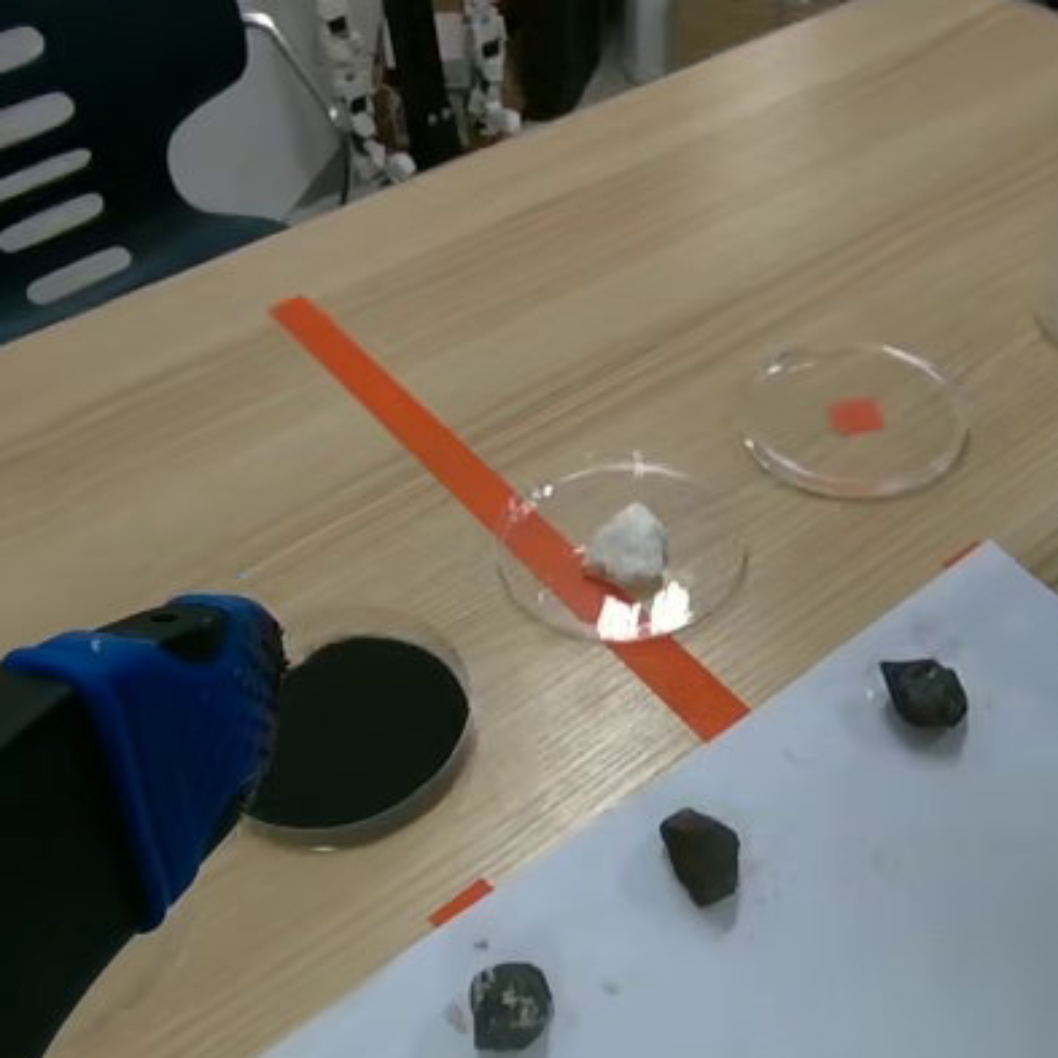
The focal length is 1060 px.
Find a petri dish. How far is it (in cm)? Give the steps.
Location: (860, 421)
Endpoints: (741, 421), (965, 421)
Span in the image = 965 - 741 = 224 px
True span ≈ 9.0 cm
Depth = focal length × true span / span in the image = 1060 × 9.0 / 224 = 42.6 cm
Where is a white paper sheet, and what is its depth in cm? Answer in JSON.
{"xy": [967, 1037], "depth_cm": 27.5}
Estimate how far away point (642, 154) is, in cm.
58.3
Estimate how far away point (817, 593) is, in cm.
37.6
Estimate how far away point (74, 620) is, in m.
0.384
